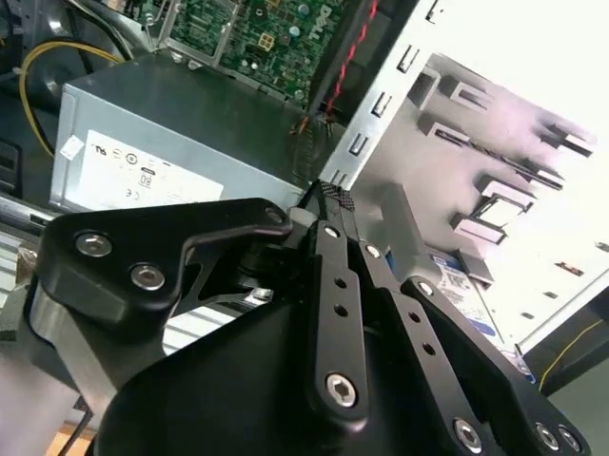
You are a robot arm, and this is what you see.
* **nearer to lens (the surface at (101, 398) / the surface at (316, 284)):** surface at (101, 398)
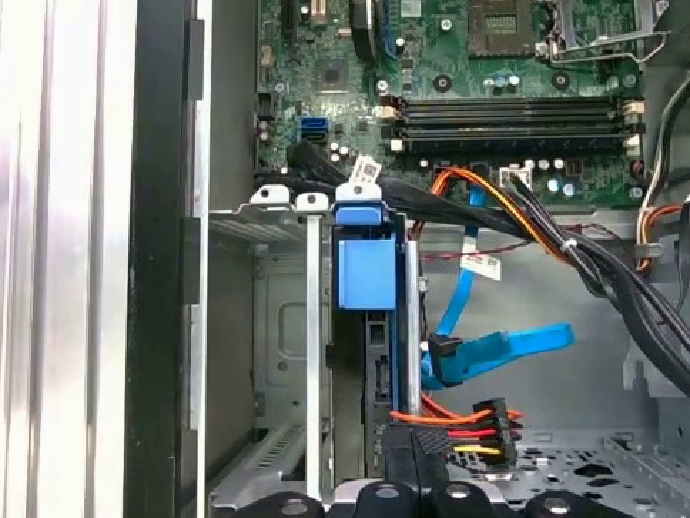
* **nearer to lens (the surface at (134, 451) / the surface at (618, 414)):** surface at (134, 451)
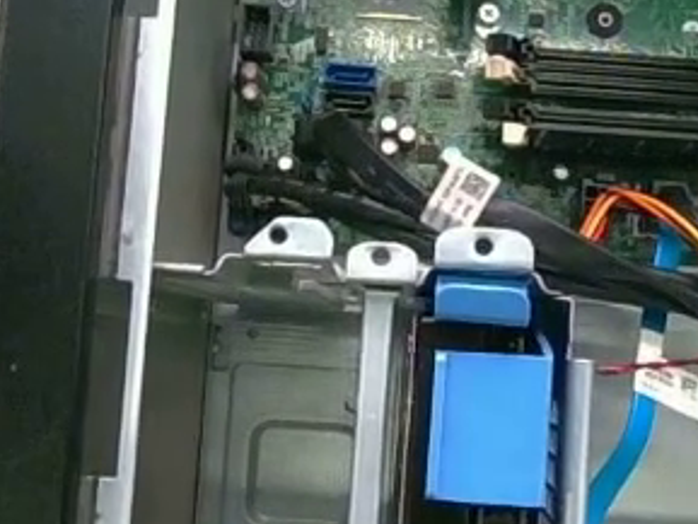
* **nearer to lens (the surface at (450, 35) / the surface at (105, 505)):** surface at (105, 505)
